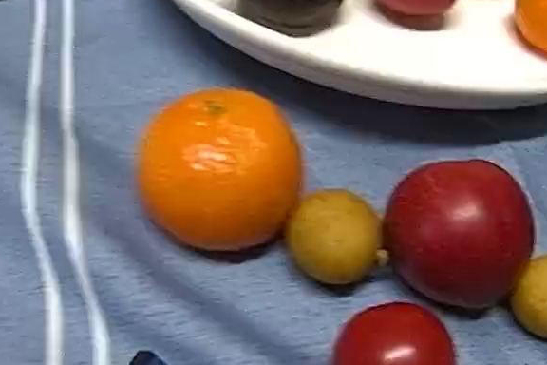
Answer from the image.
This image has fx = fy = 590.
will need to grip the red apple seen at 459,229, how wide is it
Measure in m. Number only.
0.040
I'd like to know the distance between the red apple seen at 459,229 and the glossy red fruit seen at 396,358. Measure in m. Number only.
0.038
